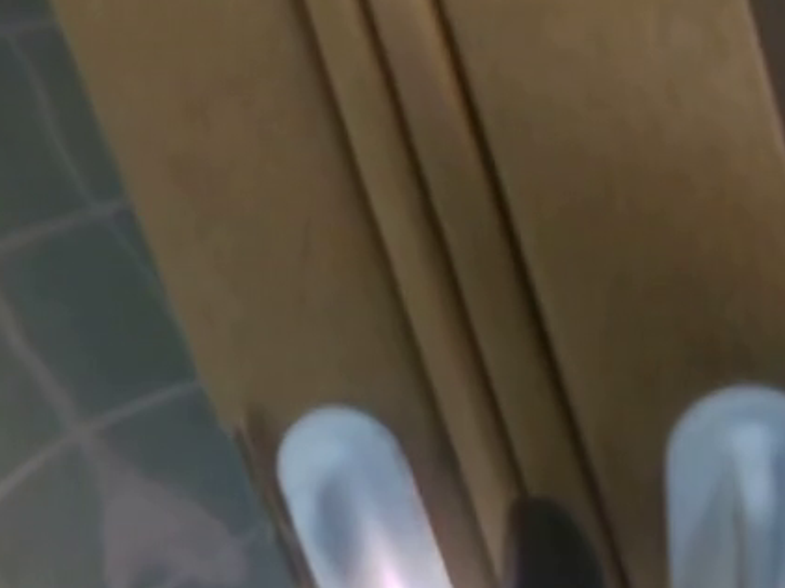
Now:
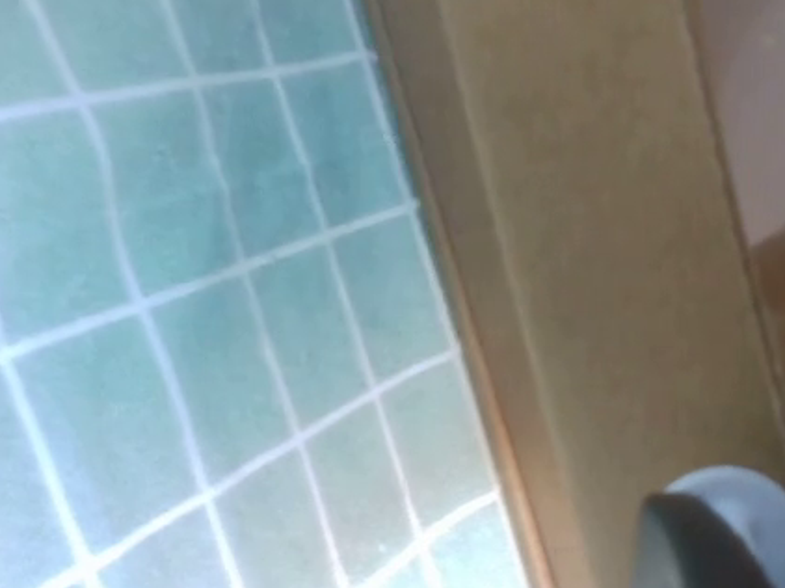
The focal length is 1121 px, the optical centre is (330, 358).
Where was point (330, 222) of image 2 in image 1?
out of view
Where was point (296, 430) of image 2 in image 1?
out of view
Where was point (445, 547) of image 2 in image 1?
out of view
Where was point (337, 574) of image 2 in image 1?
out of view
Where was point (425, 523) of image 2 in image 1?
out of view
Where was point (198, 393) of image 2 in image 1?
out of view
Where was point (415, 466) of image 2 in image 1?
out of view
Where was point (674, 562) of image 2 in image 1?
on the gripper
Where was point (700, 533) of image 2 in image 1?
on the gripper
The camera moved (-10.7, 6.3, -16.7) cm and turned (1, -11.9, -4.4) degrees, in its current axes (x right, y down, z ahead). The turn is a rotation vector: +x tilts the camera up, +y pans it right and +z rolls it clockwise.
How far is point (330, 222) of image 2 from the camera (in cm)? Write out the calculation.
In image 1: out of view, so can't triangulate
Depth by eye ≈ 34.4 cm
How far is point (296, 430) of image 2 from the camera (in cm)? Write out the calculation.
In image 1: out of view, so can't triangulate
Depth by eye ≈ 31.8 cm
